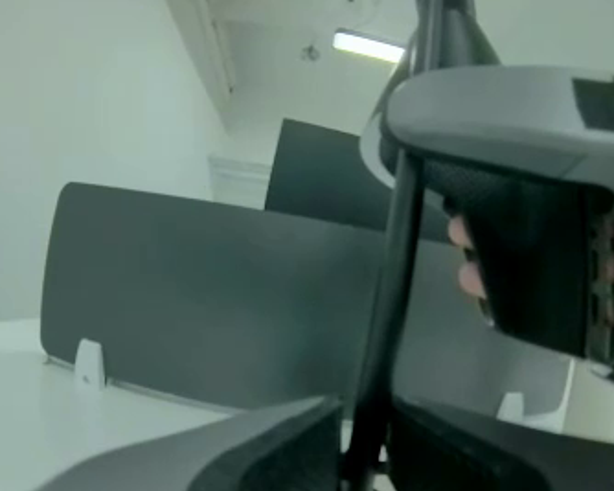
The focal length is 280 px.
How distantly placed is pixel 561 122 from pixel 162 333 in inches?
15.72

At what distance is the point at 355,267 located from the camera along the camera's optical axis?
13.09 inches

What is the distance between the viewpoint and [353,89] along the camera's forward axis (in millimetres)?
3150

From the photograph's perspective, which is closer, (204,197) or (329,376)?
(329,376)

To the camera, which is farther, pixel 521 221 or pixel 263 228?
pixel 263 228

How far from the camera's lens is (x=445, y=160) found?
81 millimetres

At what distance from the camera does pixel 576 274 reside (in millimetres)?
71

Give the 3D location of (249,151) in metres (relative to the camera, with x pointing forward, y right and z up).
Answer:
(3.285, -0.702, 1.117)

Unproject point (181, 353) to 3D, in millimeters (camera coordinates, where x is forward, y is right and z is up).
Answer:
(327, -162, -133)

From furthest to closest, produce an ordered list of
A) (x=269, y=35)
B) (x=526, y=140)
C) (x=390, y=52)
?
(x=269, y=35)
(x=390, y=52)
(x=526, y=140)

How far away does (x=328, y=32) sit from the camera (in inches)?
91.80

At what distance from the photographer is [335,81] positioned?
10.152 ft

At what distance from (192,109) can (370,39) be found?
1.573 metres

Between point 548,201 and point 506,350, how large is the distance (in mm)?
357

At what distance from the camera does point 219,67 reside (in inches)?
112.27

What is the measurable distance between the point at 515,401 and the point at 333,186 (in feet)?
1.551

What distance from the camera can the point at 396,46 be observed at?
6.311ft

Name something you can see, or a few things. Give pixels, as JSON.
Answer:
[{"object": "stem", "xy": [392, 298]}]
